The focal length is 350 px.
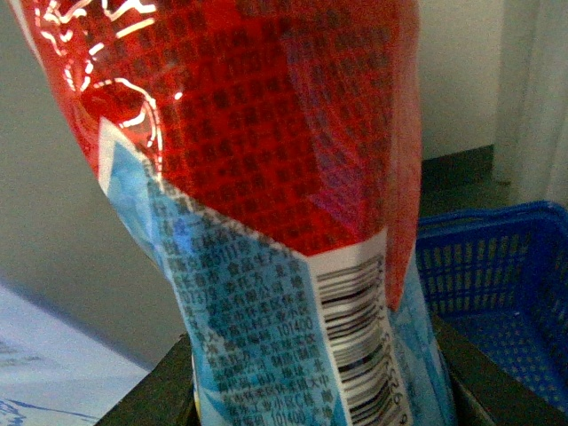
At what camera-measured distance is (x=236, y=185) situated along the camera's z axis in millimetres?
58

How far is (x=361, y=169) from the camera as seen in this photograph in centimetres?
6.0

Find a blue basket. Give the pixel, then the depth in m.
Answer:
[497,284], 0.574 m

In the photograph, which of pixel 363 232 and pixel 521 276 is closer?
pixel 363 232

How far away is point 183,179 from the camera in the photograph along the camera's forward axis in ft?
0.191

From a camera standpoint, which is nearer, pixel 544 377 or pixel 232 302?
pixel 232 302

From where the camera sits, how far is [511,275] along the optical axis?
55.3 cm

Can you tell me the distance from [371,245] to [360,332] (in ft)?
0.049

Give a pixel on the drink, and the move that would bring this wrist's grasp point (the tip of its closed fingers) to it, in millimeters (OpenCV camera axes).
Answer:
[267,223], offset (-11, -22, -41)

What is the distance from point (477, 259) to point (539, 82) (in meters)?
0.259

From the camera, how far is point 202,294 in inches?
2.41

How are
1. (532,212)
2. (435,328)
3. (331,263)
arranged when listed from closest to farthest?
(331,263) < (435,328) < (532,212)

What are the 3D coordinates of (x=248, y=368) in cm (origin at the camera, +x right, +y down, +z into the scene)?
(-0.6, 2.7, 6.2)

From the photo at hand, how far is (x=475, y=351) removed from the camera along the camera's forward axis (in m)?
0.074

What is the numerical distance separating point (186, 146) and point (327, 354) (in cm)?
4.2

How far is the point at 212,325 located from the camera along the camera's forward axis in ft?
0.203

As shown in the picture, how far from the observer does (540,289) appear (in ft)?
1.758

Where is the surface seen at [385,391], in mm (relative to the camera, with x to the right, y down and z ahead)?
(18, 31, 62)
